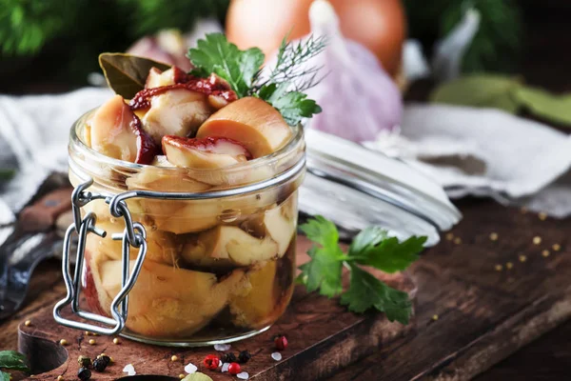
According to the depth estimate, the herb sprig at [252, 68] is 51.9 cm from the camera.
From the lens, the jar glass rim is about 46.3 cm away.
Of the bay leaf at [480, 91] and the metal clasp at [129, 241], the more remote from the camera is the bay leaf.
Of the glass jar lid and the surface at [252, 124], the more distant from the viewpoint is the glass jar lid.
